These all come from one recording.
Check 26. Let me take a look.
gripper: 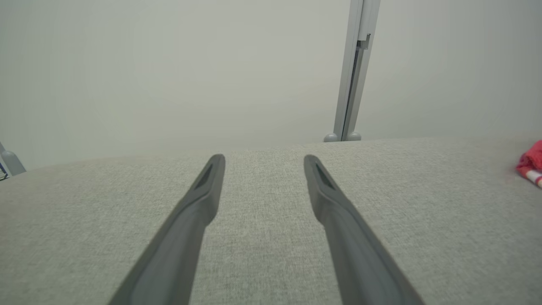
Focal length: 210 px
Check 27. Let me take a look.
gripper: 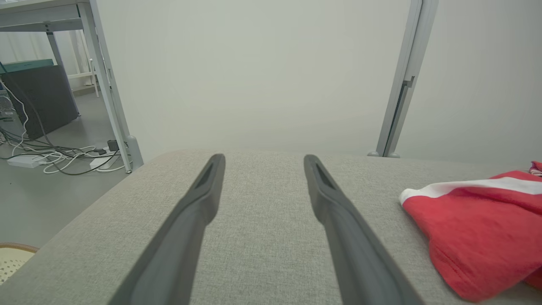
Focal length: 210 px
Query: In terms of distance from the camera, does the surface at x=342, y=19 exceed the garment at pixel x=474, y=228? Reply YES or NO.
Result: YES.
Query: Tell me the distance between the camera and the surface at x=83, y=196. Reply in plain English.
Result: The z-distance from the camera to the surface at x=83, y=196 is 35.3 inches.
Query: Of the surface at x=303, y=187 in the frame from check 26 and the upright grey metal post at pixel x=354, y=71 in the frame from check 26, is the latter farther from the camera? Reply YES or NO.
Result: YES.
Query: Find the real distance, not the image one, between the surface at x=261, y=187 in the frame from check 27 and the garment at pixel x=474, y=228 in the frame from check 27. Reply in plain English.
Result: The straight-line distance between the surface at x=261, y=187 in the frame from check 27 and the garment at pixel x=474, y=228 in the frame from check 27 is 10.4 inches.
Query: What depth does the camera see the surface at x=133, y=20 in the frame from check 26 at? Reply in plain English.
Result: The camera is separated from the surface at x=133, y=20 in the frame from check 26 by 17.3 inches.
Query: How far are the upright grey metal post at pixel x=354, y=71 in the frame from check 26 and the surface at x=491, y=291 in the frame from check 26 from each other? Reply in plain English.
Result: A straight line from the upright grey metal post at pixel x=354, y=71 in the frame from check 26 to the surface at x=491, y=291 in the frame from check 26 would be 20.7 inches long.
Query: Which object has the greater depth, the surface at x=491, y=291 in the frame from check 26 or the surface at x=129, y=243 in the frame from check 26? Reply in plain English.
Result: Depth comparison of the surface at x=491, y=291 in the frame from check 26 and the surface at x=129, y=243 in the frame from check 26: the farther is the surface at x=129, y=243 in the frame from check 26.
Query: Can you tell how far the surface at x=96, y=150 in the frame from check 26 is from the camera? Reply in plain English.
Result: The camera depth at the surface at x=96, y=150 in the frame from check 26 is 22.8 inches.
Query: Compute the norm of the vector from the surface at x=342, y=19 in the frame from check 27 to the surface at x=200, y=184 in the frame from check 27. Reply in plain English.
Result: A straight line from the surface at x=342, y=19 in the frame from check 27 to the surface at x=200, y=184 in the frame from check 27 would be 26.3 inches long.
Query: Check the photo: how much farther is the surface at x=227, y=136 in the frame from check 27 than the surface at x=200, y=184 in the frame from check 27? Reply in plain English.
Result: The extra depth of the surface at x=227, y=136 in the frame from check 27 over the surface at x=200, y=184 in the frame from check 27 is 28.0 inches.
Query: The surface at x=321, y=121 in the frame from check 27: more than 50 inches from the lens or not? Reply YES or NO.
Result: NO.
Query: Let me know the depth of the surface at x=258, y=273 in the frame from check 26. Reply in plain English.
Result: From where the picture was taken, the surface at x=258, y=273 in the frame from check 26 is about 5.2 inches away.
